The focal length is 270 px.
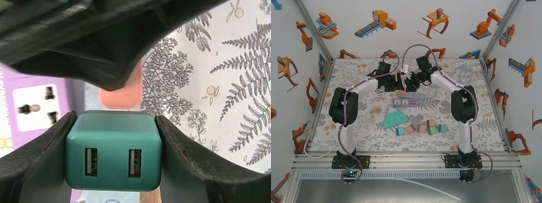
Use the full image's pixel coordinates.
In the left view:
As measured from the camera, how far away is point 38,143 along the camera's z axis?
3.84 inches

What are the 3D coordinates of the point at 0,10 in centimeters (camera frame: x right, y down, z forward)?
(-5.0, -3.4, 9.4)

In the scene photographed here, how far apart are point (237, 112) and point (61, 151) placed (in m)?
0.186

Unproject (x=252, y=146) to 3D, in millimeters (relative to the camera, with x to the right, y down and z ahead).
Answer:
(104, 40, 247)

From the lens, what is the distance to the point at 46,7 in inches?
3.15

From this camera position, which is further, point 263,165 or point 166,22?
point 263,165

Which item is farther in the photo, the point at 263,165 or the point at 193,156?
the point at 263,165

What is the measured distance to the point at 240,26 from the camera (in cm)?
24.0

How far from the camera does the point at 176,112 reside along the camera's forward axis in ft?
0.793

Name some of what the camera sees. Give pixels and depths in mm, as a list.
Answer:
- teal USB charger (113, 158): 109 mm

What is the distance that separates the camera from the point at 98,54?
11.7cm

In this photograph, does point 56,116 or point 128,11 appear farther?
point 56,116

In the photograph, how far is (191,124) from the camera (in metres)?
0.243

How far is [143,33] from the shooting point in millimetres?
107

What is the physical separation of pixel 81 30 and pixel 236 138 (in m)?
0.204

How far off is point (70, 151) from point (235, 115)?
0.179 m

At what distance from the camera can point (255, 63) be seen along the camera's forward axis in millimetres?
243

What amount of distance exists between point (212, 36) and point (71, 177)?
183mm
